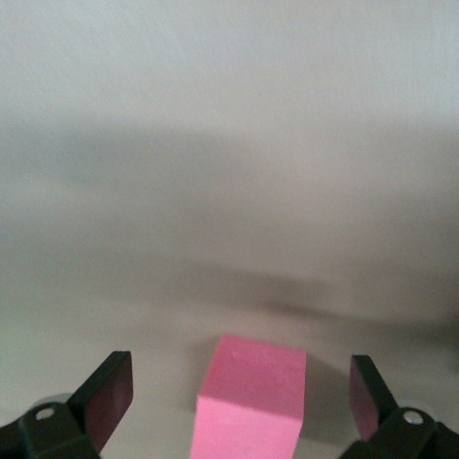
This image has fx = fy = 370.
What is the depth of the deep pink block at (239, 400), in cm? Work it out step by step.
Actual span ≈ 6.0 cm
Opposite edges: (198, 395), (304, 408)
Span in the image = √((304 - 198)² + (408 - 395)²) = 107 px
Depth = focal length · actual span / span in the image = 370 · 6.0 / 107 = 20.7 cm
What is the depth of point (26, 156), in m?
0.232
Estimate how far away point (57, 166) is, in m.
0.231
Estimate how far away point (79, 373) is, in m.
0.285
